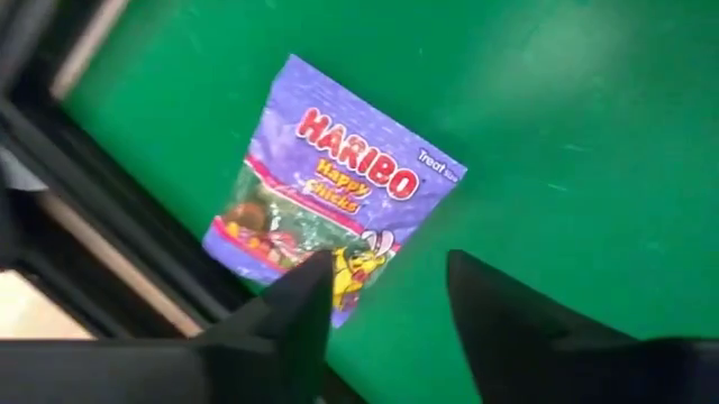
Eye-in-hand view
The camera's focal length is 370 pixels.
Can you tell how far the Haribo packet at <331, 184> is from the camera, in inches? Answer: 5.6
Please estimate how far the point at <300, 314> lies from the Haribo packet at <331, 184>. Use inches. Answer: 3.1
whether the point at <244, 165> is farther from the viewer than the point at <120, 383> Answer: yes
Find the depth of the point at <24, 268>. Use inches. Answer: 6.7
